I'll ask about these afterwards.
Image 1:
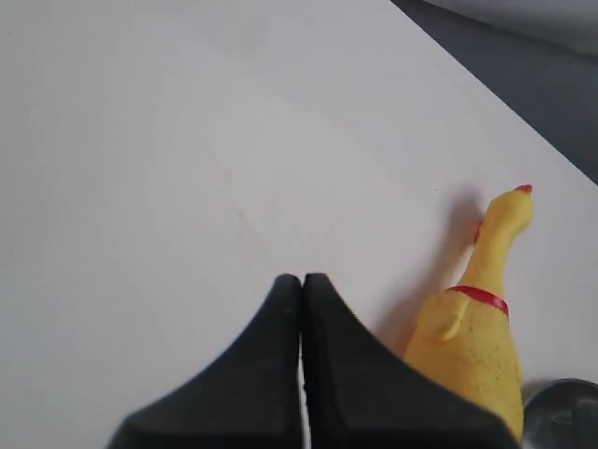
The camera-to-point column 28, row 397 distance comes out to 24.7 cm.
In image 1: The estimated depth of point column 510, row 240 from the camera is 42.2 cm.
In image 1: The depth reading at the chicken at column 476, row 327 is 33.4 cm.
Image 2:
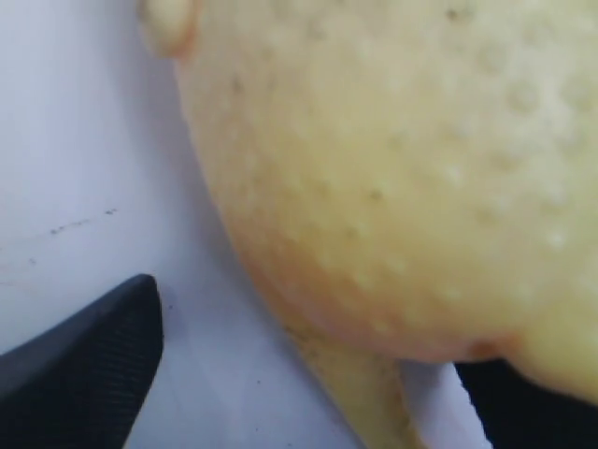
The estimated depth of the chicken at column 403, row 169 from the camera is 5.9 cm.
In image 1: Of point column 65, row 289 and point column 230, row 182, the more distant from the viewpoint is point column 230, row 182.
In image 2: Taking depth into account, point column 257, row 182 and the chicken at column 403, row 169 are 2.2 cm apart.
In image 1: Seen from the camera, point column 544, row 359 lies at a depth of 44.0 cm.
